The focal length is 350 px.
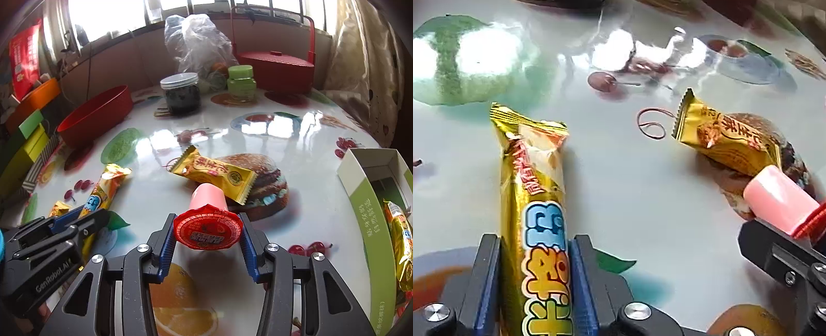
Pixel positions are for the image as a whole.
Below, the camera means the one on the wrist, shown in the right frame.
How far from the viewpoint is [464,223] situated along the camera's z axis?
125mm

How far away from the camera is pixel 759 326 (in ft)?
0.469

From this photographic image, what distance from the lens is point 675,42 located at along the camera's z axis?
267 millimetres

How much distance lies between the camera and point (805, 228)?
138 millimetres

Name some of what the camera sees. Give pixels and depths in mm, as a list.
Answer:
- long gold snack bar [537, 259]: 103 mm

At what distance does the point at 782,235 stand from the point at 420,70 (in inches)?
7.85

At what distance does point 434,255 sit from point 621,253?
75 millimetres

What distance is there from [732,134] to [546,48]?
124mm

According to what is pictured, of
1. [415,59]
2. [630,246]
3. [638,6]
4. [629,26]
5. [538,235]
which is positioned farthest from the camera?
[638,6]

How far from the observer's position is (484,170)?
142 mm

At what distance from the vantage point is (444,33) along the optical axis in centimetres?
18.8

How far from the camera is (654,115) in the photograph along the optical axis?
20.0 centimetres

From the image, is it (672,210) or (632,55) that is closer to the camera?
(672,210)

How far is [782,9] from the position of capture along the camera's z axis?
24.34 inches

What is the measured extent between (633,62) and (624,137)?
0.072 meters

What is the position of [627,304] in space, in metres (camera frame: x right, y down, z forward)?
(0.004, 0.035, 0.086)

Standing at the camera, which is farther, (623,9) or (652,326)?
(623,9)

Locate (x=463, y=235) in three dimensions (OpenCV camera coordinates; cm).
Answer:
(-5.9, 2.7, 12.2)
